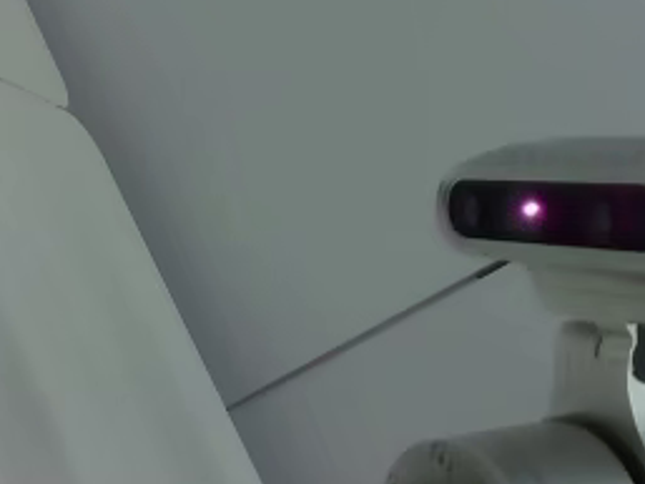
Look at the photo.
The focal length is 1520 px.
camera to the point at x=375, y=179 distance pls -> The point at x=375, y=179 sits about 89.8 centimeters away.
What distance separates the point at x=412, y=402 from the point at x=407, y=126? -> ~16.0 centimeters
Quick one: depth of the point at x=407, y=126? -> That's 89.5 centimeters.
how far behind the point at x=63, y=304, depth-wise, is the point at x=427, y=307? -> The gap is 16.2 centimeters.
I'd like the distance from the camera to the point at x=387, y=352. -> It's roughly 88.9 centimeters from the lens.
